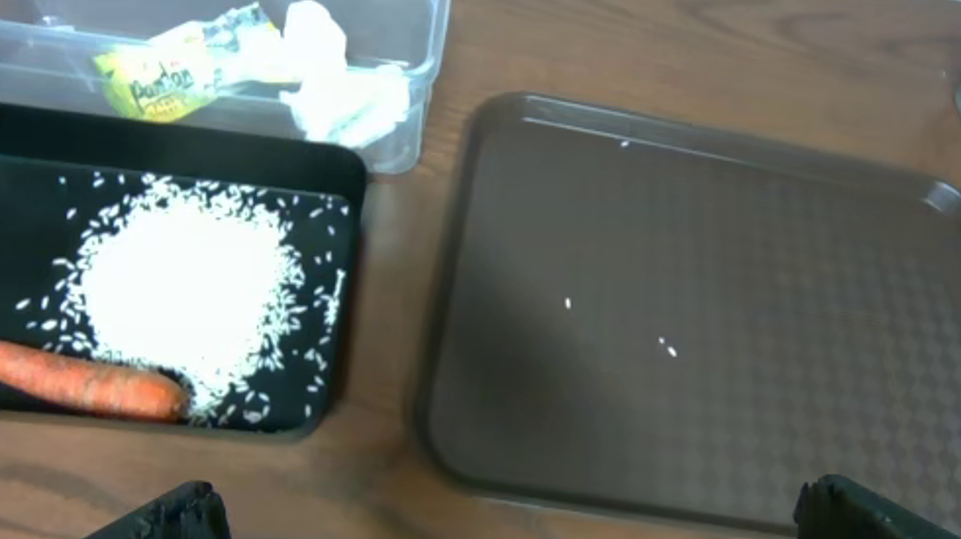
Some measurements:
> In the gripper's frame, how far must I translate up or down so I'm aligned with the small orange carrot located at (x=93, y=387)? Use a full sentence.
The up/down move of the end effector in its own frame that lines it up with the small orange carrot located at (x=93, y=387) is 4.6 inches down.
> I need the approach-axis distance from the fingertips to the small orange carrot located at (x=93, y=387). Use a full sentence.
The fingertips would draw level with the small orange carrot located at (x=93, y=387) after a forward move of 7.9 inches.
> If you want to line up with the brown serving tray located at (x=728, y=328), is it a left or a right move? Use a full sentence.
With respect to the fingers, the brown serving tray located at (x=728, y=328) is located on the right.
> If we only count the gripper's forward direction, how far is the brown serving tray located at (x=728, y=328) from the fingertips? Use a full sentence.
To be level with the brown serving tray located at (x=728, y=328), the gripper must still advance 11.6 inches.
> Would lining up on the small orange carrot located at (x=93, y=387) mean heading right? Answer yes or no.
no
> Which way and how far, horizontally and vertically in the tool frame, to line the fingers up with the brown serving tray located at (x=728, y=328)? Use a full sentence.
Aligning the claw with the brown serving tray located at (x=728, y=328) in gripper coordinates takes 5.7 inches right and 5.4 inches down.
